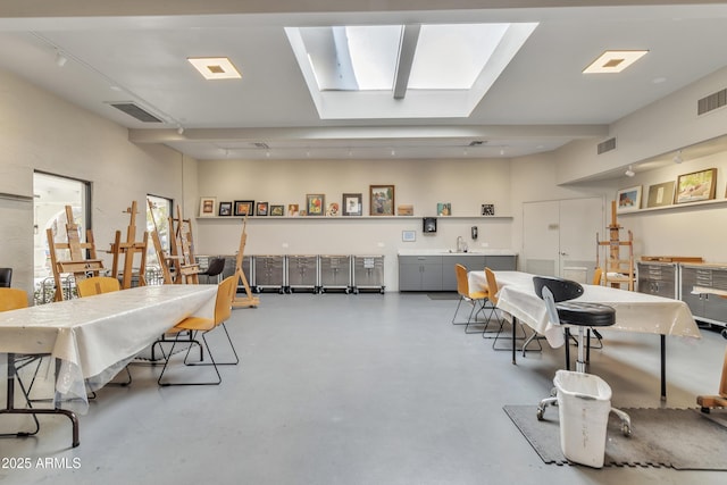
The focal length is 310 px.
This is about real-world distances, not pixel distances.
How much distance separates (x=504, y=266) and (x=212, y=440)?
7584 mm

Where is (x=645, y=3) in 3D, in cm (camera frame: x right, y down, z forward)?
(229, -194, 256)

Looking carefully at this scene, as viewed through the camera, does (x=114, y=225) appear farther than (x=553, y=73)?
Yes

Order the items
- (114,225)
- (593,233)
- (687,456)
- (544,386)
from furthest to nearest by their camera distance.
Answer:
(593,233) → (114,225) → (544,386) → (687,456)

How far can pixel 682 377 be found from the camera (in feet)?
9.91

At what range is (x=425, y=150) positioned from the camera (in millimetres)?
7723

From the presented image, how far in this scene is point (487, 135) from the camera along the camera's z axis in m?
5.91

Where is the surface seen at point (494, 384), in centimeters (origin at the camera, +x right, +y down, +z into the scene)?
(119, 129, 287)

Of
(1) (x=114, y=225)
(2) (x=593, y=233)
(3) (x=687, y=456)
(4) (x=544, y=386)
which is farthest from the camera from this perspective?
(2) (x=593, y=233)

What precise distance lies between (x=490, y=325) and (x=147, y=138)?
7102 mm

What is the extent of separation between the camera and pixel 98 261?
13.0 ft

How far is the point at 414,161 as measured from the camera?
28.1 feet

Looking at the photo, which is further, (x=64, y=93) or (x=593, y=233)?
(x=593, y=233)

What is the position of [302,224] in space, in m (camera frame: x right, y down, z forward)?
(-1.66, -0.50, 8.60)

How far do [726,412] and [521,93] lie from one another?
4173 mm

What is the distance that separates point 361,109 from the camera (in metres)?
5.59

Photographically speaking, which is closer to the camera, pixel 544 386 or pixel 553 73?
pixel 544 386

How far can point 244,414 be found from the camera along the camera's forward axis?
7.84 feet

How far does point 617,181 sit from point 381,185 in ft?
18.0

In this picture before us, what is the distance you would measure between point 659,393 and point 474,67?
473 centimetres

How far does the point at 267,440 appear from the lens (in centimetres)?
207

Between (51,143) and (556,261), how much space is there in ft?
32.8

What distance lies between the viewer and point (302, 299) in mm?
7258
